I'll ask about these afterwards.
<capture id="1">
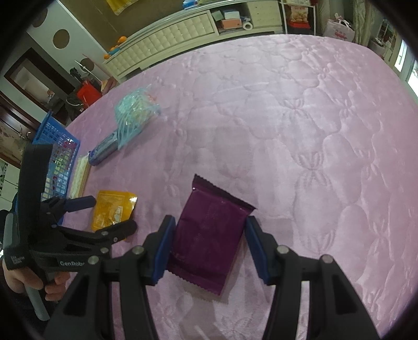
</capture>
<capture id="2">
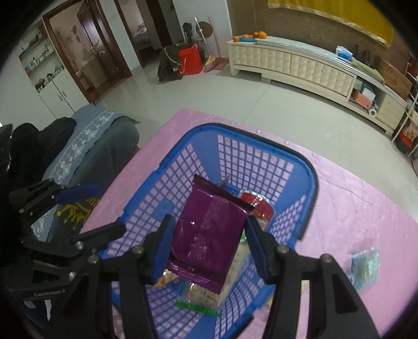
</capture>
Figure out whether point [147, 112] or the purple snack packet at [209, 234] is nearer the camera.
the purple snack packet at [209, 234]
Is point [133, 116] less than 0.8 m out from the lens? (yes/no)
no
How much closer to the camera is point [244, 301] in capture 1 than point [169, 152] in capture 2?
0.084 m
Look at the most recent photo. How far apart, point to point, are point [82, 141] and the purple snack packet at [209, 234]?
0.691 m
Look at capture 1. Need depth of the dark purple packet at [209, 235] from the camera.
0.105 m
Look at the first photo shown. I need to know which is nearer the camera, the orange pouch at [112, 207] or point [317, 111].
point [317, 111]
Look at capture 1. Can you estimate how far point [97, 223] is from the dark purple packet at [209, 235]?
0.187 m
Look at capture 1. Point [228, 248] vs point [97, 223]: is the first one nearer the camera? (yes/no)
yes
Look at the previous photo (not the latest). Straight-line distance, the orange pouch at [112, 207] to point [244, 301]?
0.194 m
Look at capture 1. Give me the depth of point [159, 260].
0.073 m
